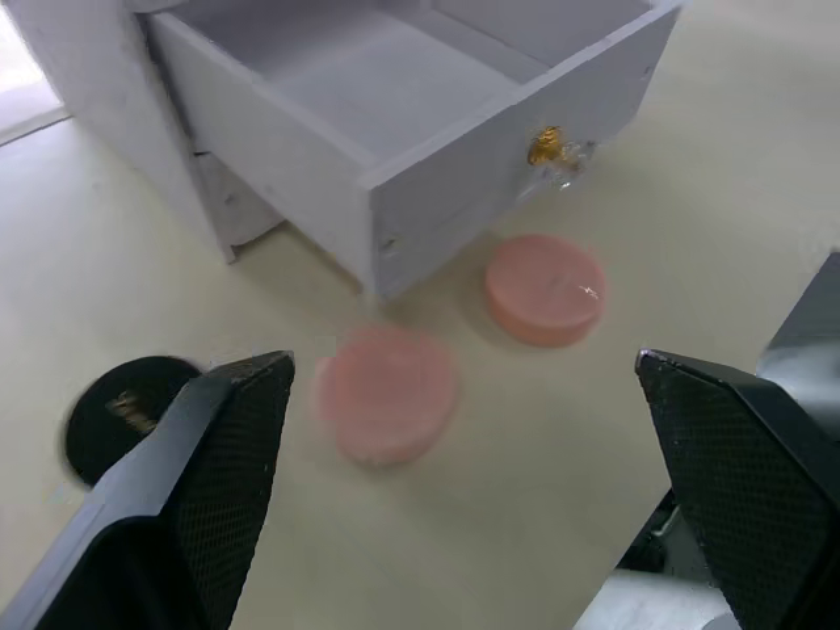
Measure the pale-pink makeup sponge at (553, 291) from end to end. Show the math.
Real size ≈ 5.5 cm
Edges: (486, 291), (604, 291)
Size in the image = 604 − 486 = 118 px
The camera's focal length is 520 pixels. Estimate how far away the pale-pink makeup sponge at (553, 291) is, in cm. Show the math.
Distance from the camera = focal length × real size ÷ size in the image = 520 × 5.5 ÷ 118 = 24.2 cm
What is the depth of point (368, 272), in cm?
15.0
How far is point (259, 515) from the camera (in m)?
0.080
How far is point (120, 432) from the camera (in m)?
0.172
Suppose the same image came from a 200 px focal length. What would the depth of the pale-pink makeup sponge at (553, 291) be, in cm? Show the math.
Distance from the camera = focal length × real size ÷ size in the image = 200 × 5.5 ÷ 118 = 9.3 cm
